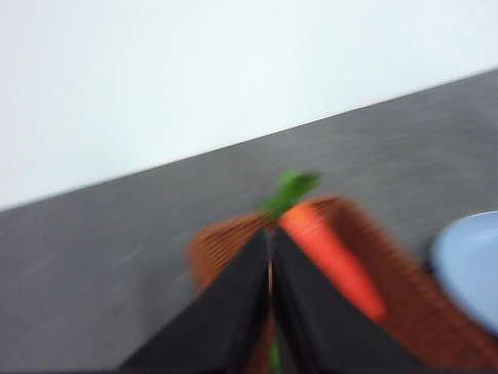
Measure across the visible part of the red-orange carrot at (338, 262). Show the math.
Real size ≈ 13.8 cm
Opposite edges: (291, 209), (384, 314)
Size in the image = √((384 − 291)² + (314 − 209)²) = 140 px
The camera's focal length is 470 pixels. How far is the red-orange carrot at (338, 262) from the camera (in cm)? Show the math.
Distance from the camera = focal length × real size ÷ size in the image = 470 × 13.8 ÷ 140 = 46.3 cm
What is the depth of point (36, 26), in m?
0.62
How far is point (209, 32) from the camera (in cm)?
72.8
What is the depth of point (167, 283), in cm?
54.4
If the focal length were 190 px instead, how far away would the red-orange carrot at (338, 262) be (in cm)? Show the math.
Distance from the camera = focal length × real size ÷ size in the image = 190 × 13.8 ÷ 140 = 18.7 cm
